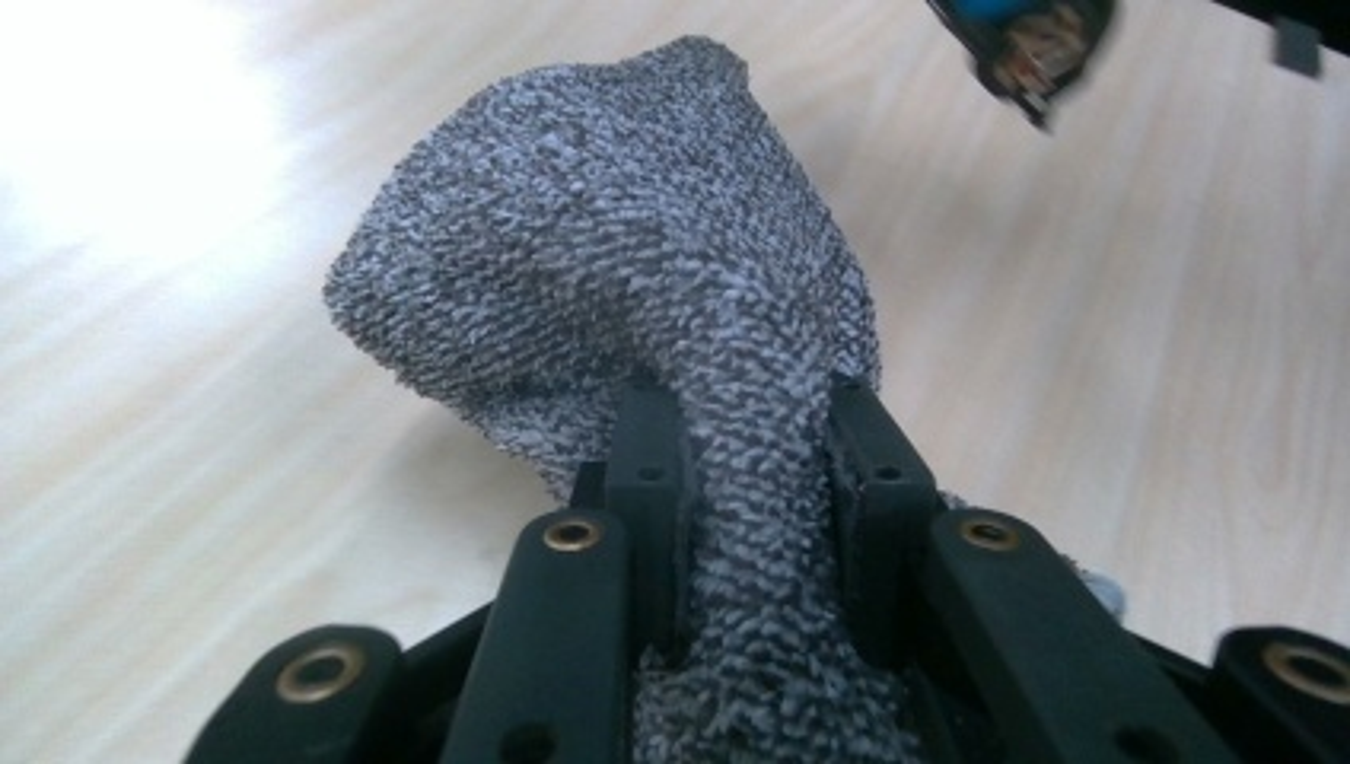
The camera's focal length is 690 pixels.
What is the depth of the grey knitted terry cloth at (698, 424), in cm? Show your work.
Actual span ≈ 9.9 cm
Edges: (473, 98), (897, 711)
Span in pixels = √((897 − 473)² + (711 − 98)²) = 745 px
Depth = focal length × actual span / span in pixels = 690 × 9.9 / 745 = 9.2 cm
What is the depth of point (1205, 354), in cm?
21.8
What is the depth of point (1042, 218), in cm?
24.3
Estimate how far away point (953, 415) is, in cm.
19.3
